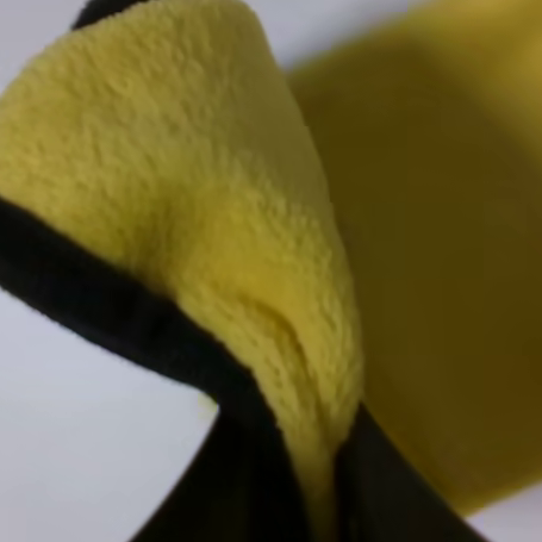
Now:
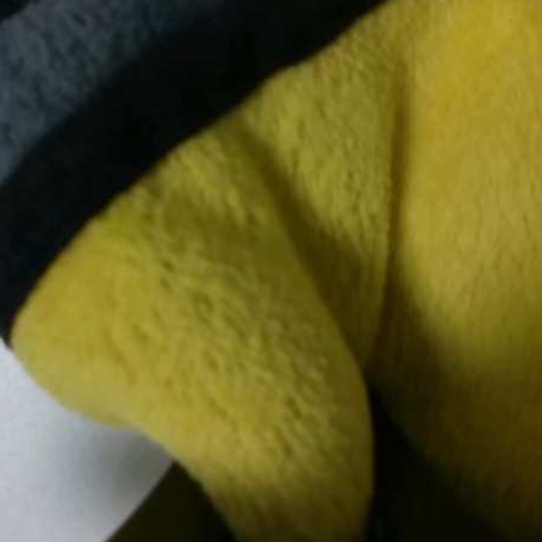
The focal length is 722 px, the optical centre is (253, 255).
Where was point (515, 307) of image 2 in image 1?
out of view
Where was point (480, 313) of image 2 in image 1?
out of view
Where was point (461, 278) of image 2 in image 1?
out of view
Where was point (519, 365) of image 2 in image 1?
out of view
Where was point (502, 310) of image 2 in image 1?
out of view
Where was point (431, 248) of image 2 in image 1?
out of view
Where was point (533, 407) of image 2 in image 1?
out of view
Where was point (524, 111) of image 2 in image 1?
out of view
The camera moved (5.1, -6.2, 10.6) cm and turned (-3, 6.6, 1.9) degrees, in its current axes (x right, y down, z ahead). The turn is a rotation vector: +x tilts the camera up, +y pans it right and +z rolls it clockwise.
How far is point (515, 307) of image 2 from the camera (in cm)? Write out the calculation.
Match in image 1: out of view, so can't triangulate
Depth ≈ 10.9 cm
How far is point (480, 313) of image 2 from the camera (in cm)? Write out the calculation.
Match in image 1: out of view, so can't triangulate
Depth ≈ 10.8 cm
